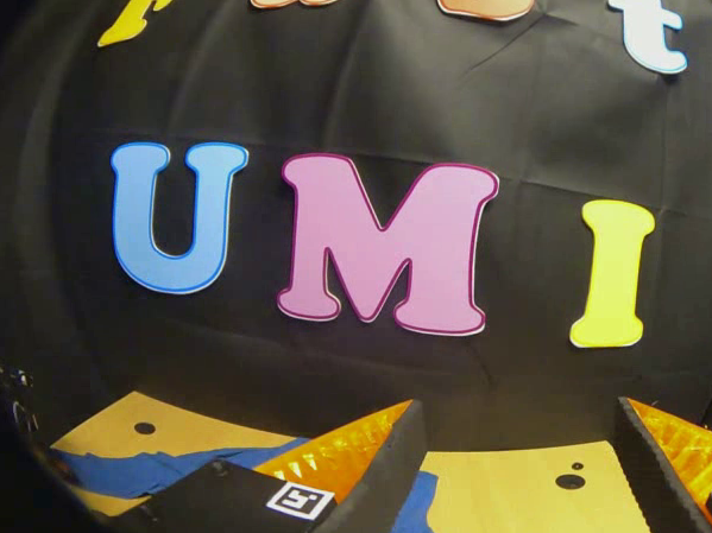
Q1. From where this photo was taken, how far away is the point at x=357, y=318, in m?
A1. 0.635 m

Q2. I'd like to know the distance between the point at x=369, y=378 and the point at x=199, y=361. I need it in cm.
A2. 36.0 cm

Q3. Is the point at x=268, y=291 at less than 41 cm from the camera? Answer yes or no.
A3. No

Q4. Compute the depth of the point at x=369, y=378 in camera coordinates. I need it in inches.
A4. 25.8 in

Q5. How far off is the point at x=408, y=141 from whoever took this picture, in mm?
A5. 580 mm

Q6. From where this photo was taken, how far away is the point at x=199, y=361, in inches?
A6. 28.5 in

